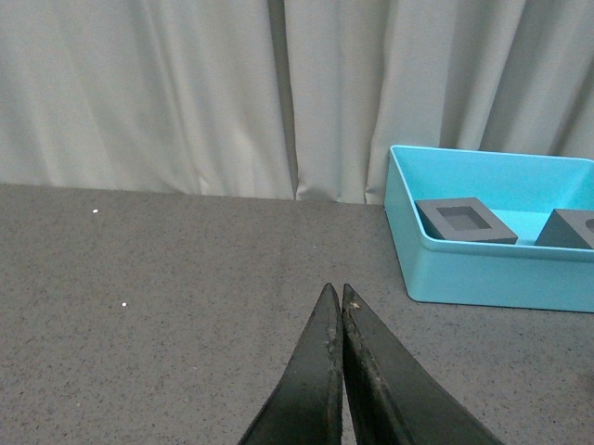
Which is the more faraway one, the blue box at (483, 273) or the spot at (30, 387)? The blue box at (483, 273) is the more distant one.
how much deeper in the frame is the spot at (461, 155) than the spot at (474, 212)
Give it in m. Around 0.112 m deeper.
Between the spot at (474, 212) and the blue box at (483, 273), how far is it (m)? Straight line: 0.094 m.
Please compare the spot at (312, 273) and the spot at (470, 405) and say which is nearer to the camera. The spot at (470, 405) is closer.
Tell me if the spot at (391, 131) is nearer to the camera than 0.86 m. Yep
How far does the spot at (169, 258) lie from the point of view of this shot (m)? Its depth is about 0.498 m.
